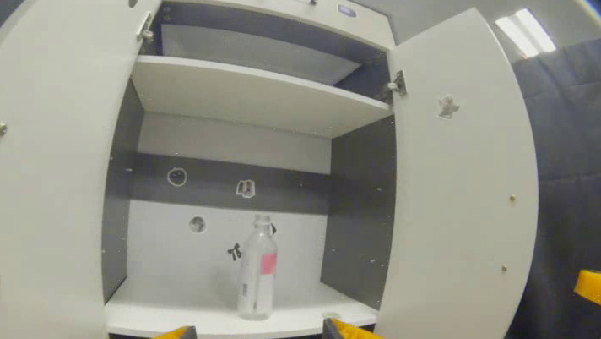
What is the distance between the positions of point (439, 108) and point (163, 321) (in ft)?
1.989

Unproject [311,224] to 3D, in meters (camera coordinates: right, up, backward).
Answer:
(0.033, -0.164, -0.702)

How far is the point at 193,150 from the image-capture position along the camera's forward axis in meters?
0.612

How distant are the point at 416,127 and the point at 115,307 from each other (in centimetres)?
64.8

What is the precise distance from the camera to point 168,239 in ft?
1.831

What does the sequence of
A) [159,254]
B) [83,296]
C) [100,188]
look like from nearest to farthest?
[83,296] < [100,188] < [159,254]

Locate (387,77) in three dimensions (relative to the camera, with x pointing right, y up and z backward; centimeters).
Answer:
(19.5, 22.5, -53.4)

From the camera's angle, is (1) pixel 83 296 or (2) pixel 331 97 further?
(2) pixel 331 97

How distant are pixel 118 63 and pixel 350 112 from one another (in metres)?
0.436

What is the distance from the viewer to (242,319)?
1.304 feet

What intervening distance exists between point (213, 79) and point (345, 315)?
0.555m

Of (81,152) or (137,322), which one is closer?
(81,152)

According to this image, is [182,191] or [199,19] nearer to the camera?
[199,19]

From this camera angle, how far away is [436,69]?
1.342 ft

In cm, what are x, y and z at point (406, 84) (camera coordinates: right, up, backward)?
(21.5, 19.1, -48.3)

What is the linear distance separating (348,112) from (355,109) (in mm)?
22

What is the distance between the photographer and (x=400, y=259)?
44.0 cm

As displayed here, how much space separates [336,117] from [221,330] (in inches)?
20.60

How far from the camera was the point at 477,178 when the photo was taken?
33.0 centimetres

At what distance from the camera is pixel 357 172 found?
24.41 inches

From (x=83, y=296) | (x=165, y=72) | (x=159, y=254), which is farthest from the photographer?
(x=159, y=254)

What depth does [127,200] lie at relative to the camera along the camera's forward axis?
1.648 ft

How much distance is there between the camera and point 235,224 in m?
0.625
